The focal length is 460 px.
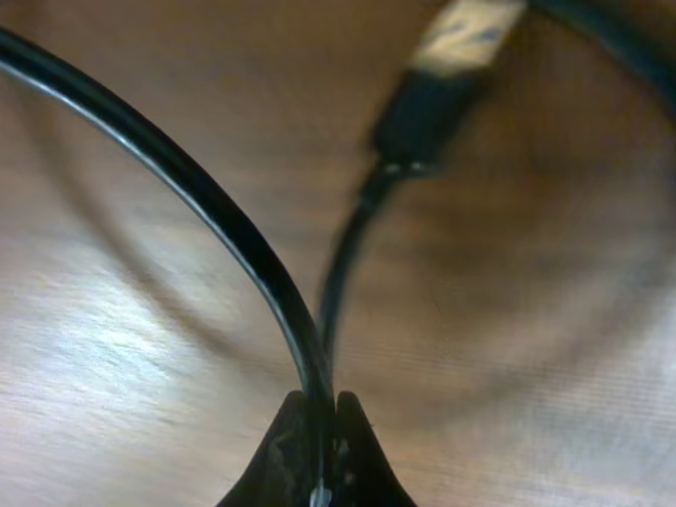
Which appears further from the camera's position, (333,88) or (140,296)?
(140,296)

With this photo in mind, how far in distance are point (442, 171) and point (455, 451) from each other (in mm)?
82

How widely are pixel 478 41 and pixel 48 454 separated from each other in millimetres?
212

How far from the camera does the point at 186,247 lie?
128mm

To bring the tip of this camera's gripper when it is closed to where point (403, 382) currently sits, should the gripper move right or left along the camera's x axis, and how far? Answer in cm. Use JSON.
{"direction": "right", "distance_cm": 2.1}

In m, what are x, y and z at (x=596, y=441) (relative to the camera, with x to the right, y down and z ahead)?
(0.068, 0.049, 0.120)

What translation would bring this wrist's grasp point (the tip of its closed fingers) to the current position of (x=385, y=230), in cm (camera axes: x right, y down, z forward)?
(1.4, -4.0, 1.7)

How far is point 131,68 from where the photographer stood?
0.368 feet

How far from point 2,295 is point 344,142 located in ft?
0.434

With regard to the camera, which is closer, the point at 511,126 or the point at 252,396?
the point at 511,126

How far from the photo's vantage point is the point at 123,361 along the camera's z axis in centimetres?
15.1

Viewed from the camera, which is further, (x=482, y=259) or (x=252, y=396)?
(x=252, y=396)

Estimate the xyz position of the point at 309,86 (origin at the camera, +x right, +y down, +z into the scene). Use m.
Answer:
(-0.007, -0.038, 0.104)

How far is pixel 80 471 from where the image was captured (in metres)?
0.181

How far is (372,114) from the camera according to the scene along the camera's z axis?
103 millimetres

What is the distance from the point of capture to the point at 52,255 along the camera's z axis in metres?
0.141

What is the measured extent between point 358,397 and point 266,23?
0.331 feet

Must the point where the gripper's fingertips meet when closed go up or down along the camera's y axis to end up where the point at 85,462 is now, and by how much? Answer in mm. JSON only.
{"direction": "down", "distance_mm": 49}

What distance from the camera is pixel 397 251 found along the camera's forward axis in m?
0.114

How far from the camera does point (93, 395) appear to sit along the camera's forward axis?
0.530 feet

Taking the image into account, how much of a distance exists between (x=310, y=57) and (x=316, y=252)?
0.047m

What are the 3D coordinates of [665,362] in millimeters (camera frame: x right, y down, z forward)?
(77, 26, 108)

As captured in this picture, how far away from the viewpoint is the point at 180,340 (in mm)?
142

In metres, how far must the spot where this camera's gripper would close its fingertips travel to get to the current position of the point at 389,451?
0.054

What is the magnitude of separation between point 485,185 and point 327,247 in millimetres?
41
